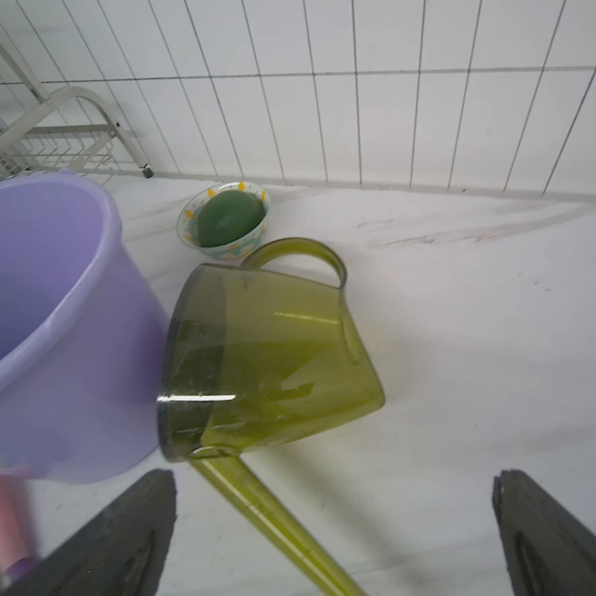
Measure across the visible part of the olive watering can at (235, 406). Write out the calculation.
Real size ≈ 14.1 cm
Edge pixels: (157, 398), (351, 420)
Size in pixels = √((351 − 157)² + (420 − 398)²) = 195 px
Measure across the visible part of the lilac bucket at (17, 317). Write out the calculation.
Real size ≈ 21.1 cm
Edge pixels: (18, 178), (18, 475)
Size in pixels = 475 − 178 = 297 px
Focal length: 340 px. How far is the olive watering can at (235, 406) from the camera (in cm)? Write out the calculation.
Depth = focal length × real size / size in pixels = 340 × 14.1 / 195 = 24.6 cm
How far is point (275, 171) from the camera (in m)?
0.570
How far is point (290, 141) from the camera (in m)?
0.522
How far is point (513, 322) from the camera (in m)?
0.348
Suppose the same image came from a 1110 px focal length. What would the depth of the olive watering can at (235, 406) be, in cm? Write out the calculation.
Depth = focal length × real size / size in pixels = 1110 × 14.1 / 195 = 80.3 cm
